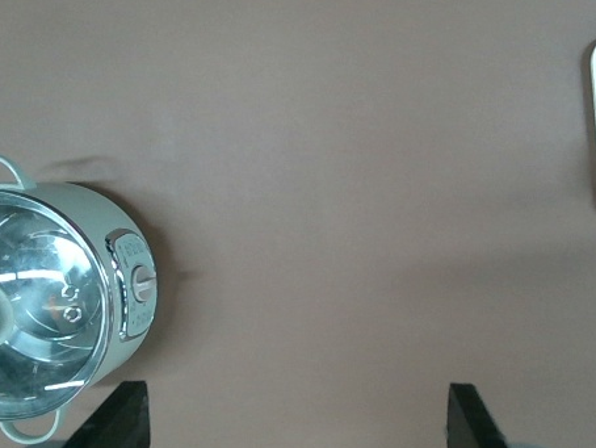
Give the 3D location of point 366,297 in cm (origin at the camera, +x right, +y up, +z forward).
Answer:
(8.6, -9.1, 63.0)

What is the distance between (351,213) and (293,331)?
166 millimetres

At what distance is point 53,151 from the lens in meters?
0.657

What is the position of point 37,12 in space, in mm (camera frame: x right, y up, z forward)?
(-321, 262, 643)

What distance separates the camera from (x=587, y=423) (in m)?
0.612

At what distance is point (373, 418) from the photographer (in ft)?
2.109

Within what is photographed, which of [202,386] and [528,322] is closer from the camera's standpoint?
[528,322]

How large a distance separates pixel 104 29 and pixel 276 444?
56.5 cm

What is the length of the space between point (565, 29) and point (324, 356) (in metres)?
0.489

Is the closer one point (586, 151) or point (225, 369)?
point (586, 151)

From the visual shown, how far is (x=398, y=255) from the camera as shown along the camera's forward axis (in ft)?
2.035

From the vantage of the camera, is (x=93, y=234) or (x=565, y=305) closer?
(x=93, y=234)

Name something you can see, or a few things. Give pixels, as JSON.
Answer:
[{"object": "glass lid", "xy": [17, 319]}]

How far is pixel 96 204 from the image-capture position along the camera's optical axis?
1.948 feet

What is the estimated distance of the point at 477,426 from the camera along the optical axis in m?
0.121

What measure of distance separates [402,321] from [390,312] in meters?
0.019

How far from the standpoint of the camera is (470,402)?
13.2 cm

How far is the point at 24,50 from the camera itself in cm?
64.9
